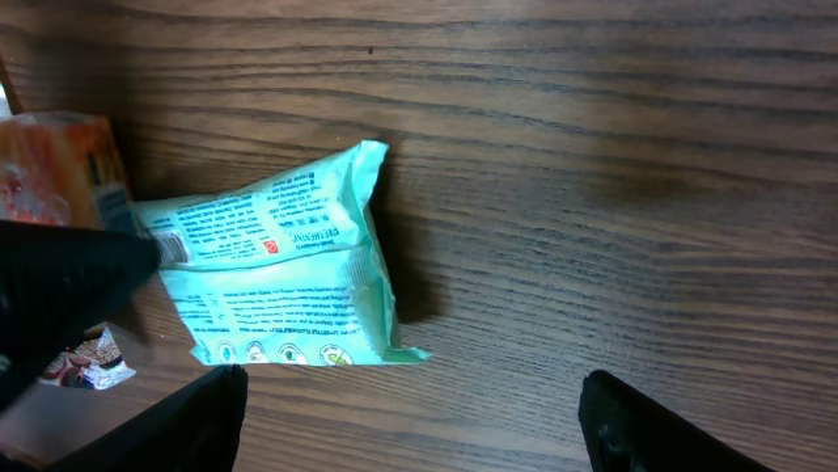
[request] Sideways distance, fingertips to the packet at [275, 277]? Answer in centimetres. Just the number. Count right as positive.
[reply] -5.0
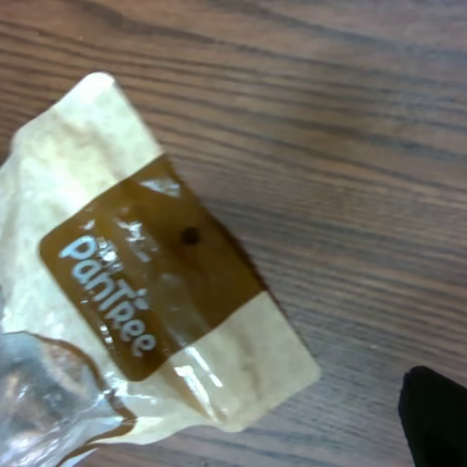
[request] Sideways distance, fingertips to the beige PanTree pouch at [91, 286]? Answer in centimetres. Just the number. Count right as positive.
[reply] -4.7
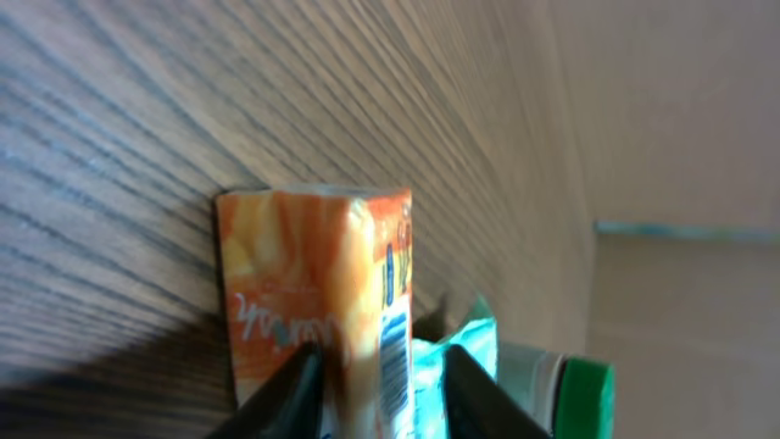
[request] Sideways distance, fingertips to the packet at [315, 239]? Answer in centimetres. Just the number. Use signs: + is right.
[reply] -1.6
